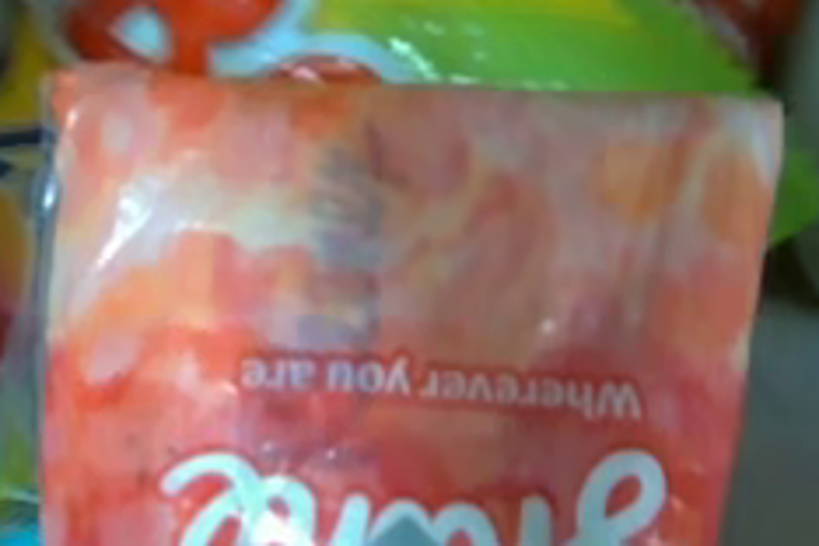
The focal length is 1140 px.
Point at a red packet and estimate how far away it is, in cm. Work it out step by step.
Position in the image: (400, 288)
Opposite edges: (45, 483), (724, 509)
Size in pixels = sqrt((724 - 45)^2 + (509 - 483)^2) = 679 px
Actual size: about 4.4 cm
Depth = focal length * actual size / size in pixels = 1140 * 4.4 / 679 = 7.4 cm
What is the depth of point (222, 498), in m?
0.070
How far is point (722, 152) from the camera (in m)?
0.072
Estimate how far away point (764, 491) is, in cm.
17.6
